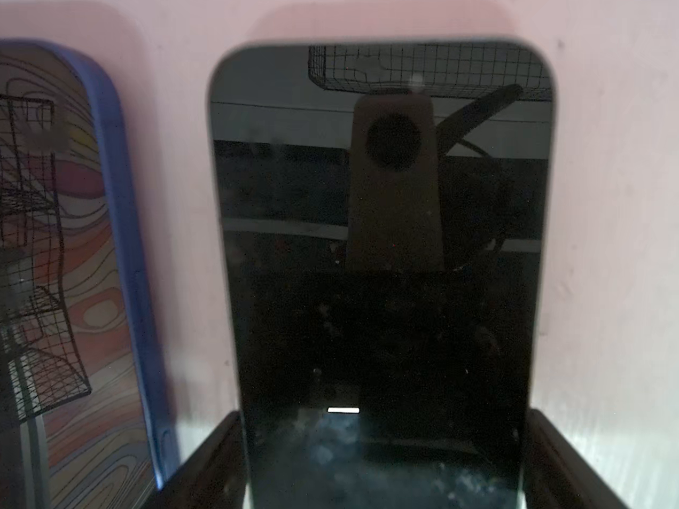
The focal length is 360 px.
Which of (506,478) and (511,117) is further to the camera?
(506,478)

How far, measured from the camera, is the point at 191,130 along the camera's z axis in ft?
0.275

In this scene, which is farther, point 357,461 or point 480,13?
point 357,461

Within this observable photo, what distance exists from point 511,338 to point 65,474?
0.119 metres

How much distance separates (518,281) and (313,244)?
0.143ft

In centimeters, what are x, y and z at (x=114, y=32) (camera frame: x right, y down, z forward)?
(-4.8, -4.5, 8.0)

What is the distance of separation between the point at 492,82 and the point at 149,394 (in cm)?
10.3

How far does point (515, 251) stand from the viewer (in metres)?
0.070

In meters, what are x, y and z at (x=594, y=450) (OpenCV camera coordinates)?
(0.069, 0.049, 0.092)

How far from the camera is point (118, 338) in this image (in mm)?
94

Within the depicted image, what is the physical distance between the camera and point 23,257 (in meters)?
0.091

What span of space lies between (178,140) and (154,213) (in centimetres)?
1.8

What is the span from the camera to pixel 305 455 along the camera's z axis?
0.091 metres

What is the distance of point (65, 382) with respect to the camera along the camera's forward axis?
9.9 cm

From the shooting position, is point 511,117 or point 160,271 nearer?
point 511,117

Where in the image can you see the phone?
[381,303]

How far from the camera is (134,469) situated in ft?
0.340

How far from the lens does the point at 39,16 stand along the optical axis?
0.268ft
